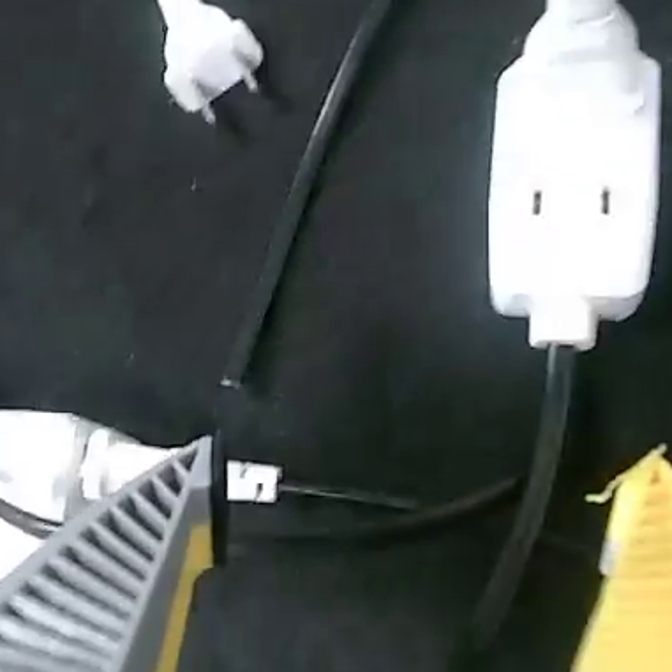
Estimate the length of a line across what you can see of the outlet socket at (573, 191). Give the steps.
Real size ≈ 4.0 cm
Opposite edges: (571, 299), (576, 84)
Apparent size = √((576 − 571)² + (299 − 84)²) = 215 px
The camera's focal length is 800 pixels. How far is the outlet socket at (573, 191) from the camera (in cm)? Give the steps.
Distance = focal length × real size / apparent size = 800 × 4.0 / 215 = 14.9 cm
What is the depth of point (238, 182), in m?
0.201
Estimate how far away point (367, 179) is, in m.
0.191
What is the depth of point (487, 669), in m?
0.152
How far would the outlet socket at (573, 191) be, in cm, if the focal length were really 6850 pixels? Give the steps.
Distance = focal length × real size / apparent size = 6850 × 4.0 / 215 = 127.4 cm
